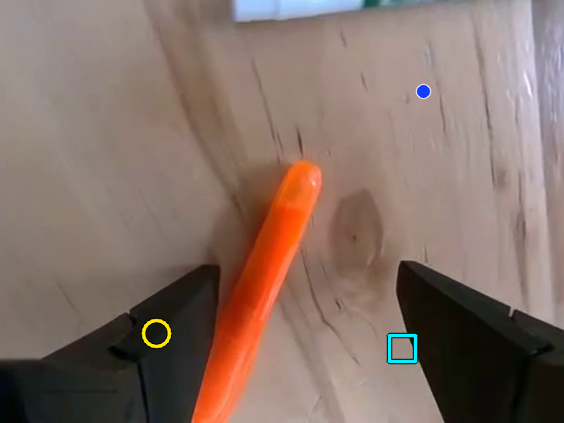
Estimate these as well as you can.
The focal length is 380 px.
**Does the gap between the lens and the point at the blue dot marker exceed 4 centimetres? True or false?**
True.

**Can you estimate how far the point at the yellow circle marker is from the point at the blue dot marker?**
7.5 centimetres.

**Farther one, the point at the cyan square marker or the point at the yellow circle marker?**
The point at the cyan square marker.

